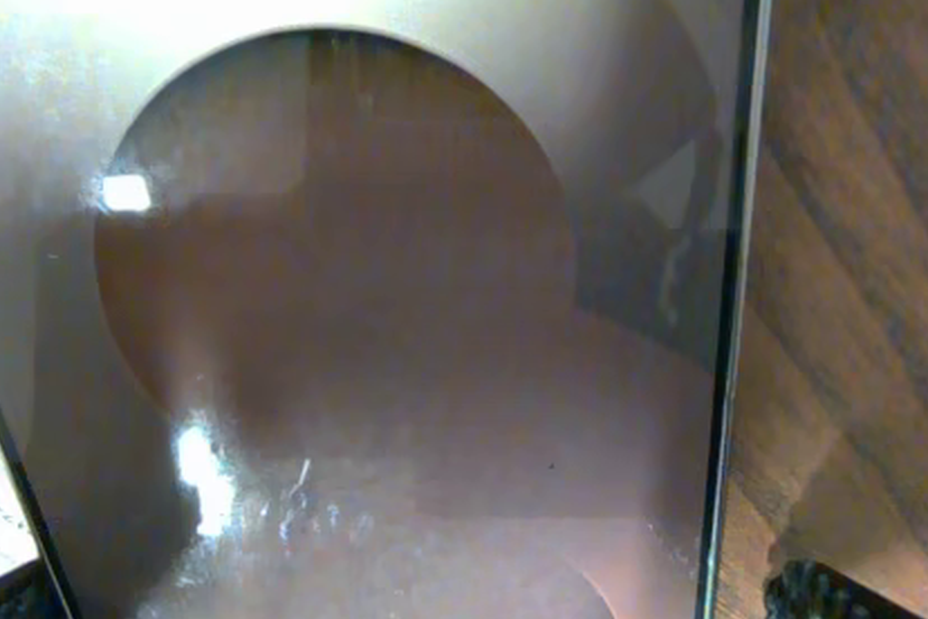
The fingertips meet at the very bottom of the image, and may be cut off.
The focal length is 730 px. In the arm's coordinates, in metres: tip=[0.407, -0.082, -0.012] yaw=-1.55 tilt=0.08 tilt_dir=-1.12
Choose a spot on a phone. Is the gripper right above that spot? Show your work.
Phone: at (323, 185)
Going straight down, the gripper lands at: (420, 603)
Offset right in the picture ≈ -0.009 m
Offset up in the picture ≈ 0.055 m
Picture right, in the arm's axes = (cos(yaw), sin(yaw)) = (cos(-1.55), sin(-1.55)) = (0.021, -1.000)
Picture up, in the arm's axes = (-sin(yaw), cos(yaw)) = (1.000, 0.021)
Move = offset right × picture right + offset up × picture up = -0.009 × (0.021, -1.000) + 0.055 × (1.000, 0.021) = (0.055, 0.010) m
New position = tip + move = (0.407, -0.082) + (0.055, 0.010) = (0.462, -0.072) m
Length of the move = √(0.055² + 0.010²) = 0.056 m
Lined up (within 0.02 m)? 0.056 ≥ 0.02, so no
